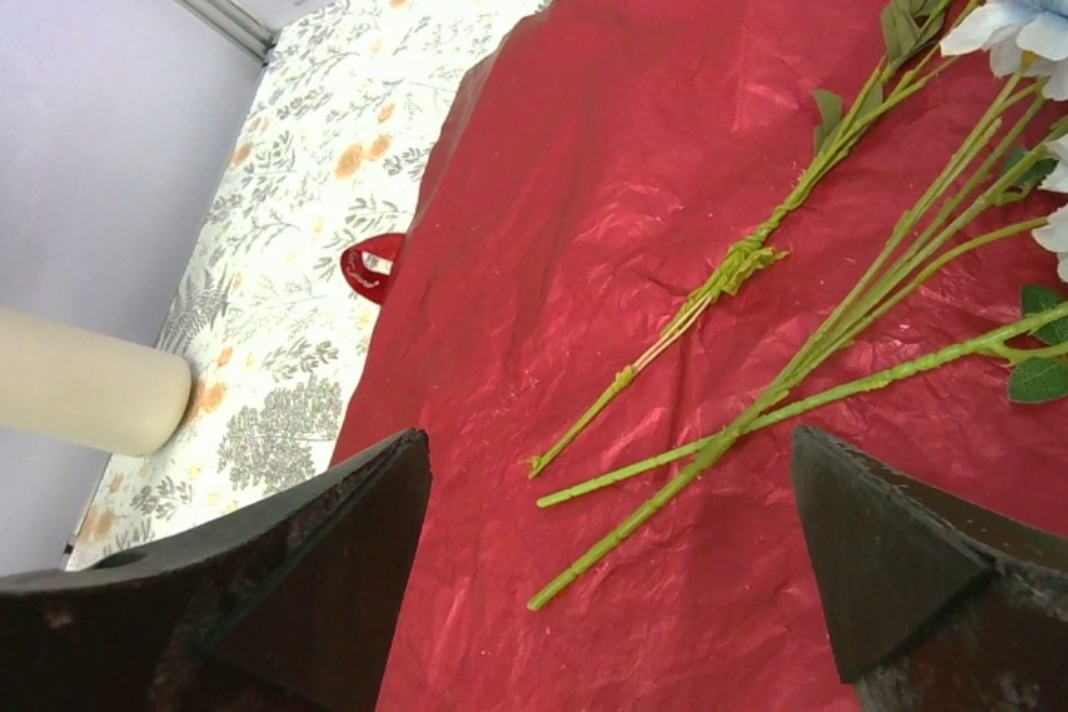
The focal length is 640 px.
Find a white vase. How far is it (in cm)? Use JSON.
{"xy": [80, 386], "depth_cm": 51.3}
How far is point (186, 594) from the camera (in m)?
0.065
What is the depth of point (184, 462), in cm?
55.1
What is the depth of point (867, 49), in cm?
32.9
